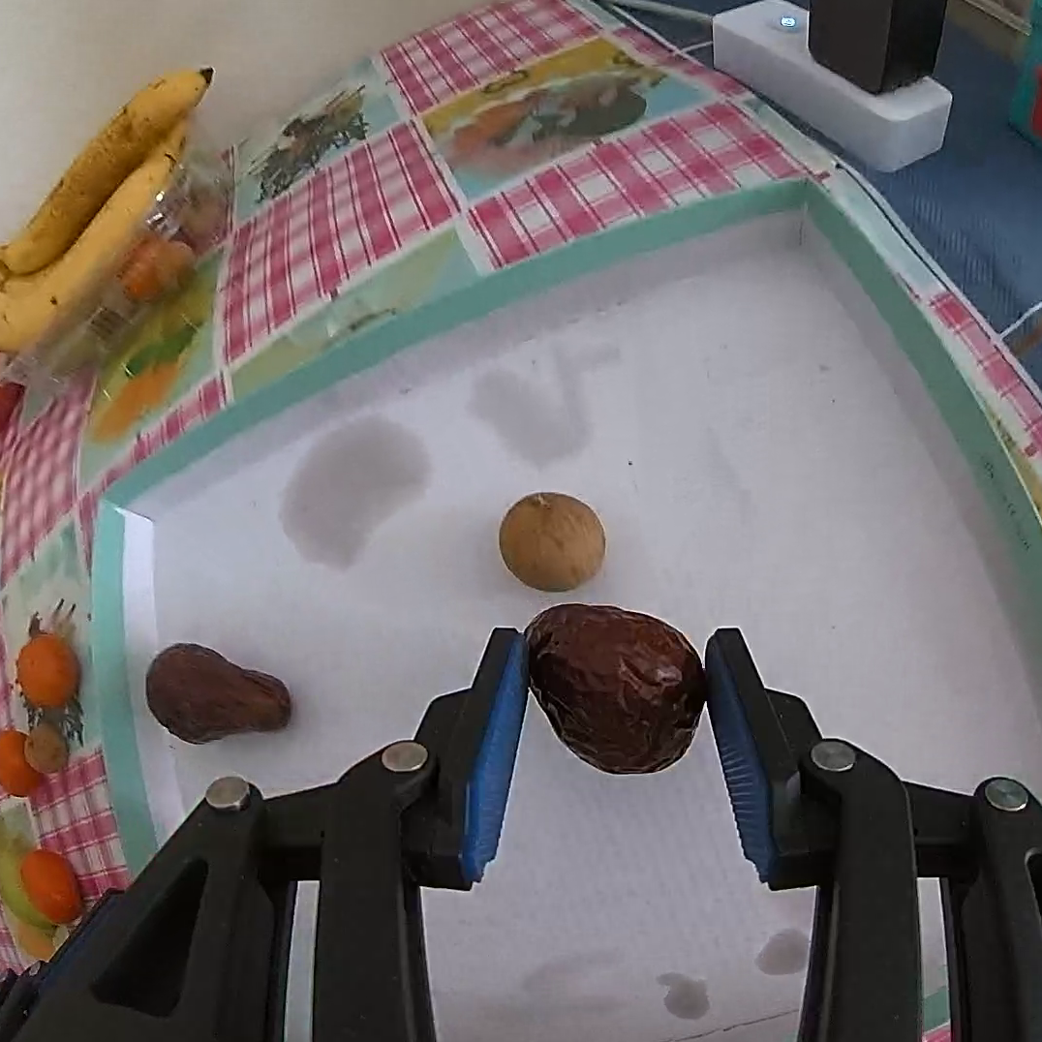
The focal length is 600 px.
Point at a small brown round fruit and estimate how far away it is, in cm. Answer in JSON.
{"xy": [553, 542], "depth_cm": 14.1}
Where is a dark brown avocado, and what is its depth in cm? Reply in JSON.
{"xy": [619, 700], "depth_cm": 10.5}
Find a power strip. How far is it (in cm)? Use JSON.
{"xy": [832, 85], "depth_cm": 18.3}
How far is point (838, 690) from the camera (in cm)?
13.7
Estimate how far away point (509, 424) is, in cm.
17.9
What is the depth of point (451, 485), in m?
0.18
